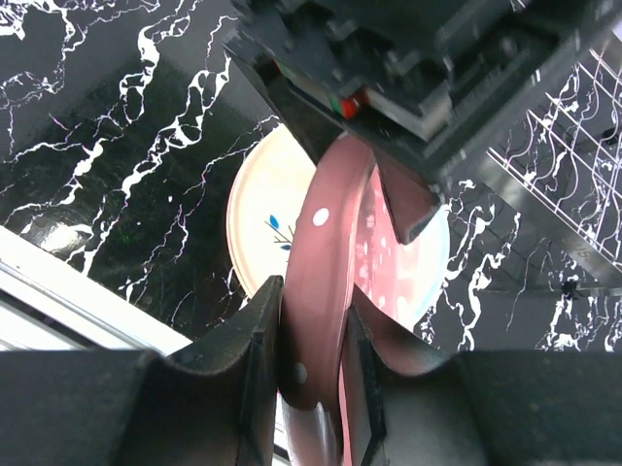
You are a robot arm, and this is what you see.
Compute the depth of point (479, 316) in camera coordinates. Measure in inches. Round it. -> 16 in.
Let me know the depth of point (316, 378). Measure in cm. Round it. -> 11 cm.
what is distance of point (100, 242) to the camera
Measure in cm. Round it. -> 28 cm.
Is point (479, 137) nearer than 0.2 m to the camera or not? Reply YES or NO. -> YES.
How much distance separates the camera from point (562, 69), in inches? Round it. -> 4 in.
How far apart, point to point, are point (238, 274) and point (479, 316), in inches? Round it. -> 10 in.
